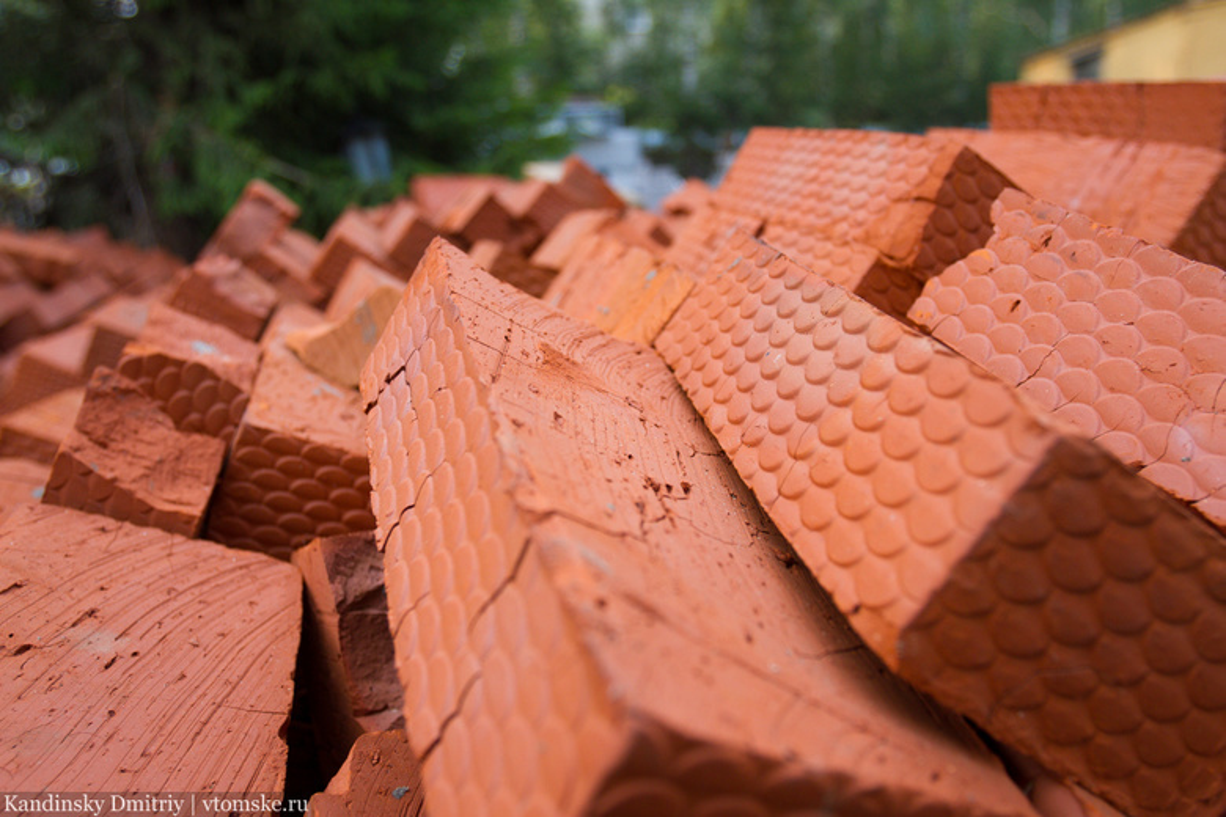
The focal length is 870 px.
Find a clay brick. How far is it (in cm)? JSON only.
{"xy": [868, 194], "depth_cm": 73.9}
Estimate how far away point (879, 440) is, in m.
0.47
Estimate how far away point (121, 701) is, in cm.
55.9
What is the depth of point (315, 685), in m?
0.69
